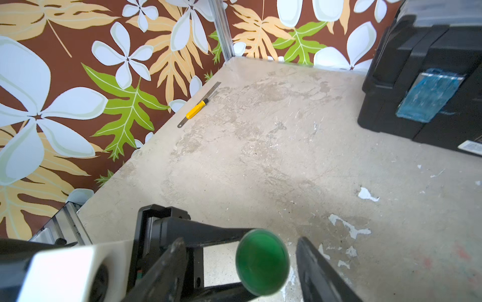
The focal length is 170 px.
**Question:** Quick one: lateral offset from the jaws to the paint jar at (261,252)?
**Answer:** Just about 1.3 centimetres to the right.

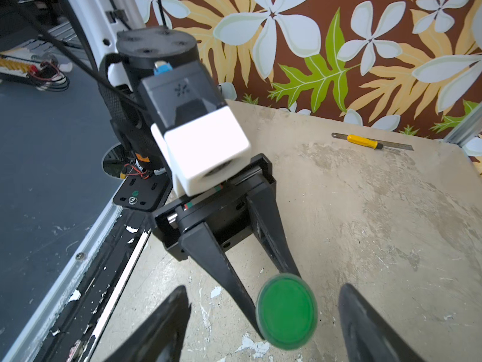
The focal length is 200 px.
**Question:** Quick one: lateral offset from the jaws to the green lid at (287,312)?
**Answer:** Just about 1.2 centimetres to the right.

